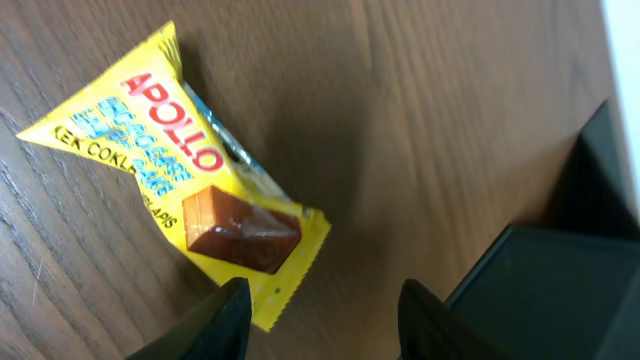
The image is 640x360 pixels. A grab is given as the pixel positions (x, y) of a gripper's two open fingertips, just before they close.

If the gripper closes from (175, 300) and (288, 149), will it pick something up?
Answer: Yes

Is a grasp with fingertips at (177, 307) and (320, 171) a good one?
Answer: Yes

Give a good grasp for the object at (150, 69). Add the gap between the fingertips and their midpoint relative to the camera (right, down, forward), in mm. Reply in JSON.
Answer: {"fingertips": [[139, 258], [263, 134]], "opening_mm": 67, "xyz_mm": [-45, 4, 127]}

